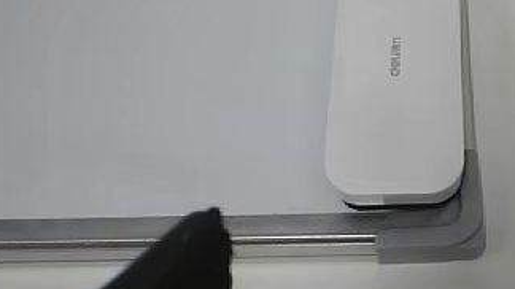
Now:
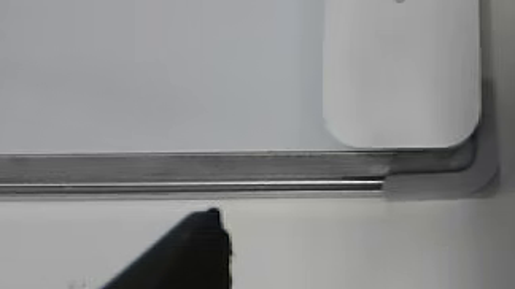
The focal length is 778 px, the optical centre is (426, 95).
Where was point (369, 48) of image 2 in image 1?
[367, 115]
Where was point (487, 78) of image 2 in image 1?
[469, 147]
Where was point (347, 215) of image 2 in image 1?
[342, 274]
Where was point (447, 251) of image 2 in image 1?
out of view
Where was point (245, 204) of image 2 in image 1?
[248, 267]
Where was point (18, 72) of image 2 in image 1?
[55, 152]
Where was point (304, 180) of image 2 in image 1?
[303, 236]
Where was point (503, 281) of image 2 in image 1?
out of view
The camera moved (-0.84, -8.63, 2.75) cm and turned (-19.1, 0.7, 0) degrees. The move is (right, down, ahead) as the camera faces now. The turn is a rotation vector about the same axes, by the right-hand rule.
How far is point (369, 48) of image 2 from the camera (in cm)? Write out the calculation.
Same point in image 1: (367, 115)
Lens distortion: small
Corrected for the turn = (367, 115) rotated by (19.1, -0.7, 0) degrees = (354, -152)
Disparity in y = -152 - 48 = -200 px
Pixels from centre = -152 - 95 = -247 px
Depth = (focal length * move down - pixels from centre * move ahead) / disparity = (778 * (-8.63) - (-247) * 2.75) / (-200) = (-6714.14 - (-679.25)) / (-200) = -6034.89 / (-200) = 30.2 cm
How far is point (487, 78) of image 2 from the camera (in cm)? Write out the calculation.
Same point in image 1: (469, 147)
Lens distortion: small
Corrected for the turn = (469, 147) rotated by (19.1, -0.7, 0) degrees = (461, -117)
Disparity in y = -117 - 78 = -195 px
Pixels from centre = -117 - 95 = -212 px
Depth = (focal length * move down - pixels from centre * move ahead) / disparity = (778 * (-8.63) - (-212) * 2.75) / (-195) = (-6714.14 - (-583)) / (-195) = -6131.14 / (-195) = 31.4 cm
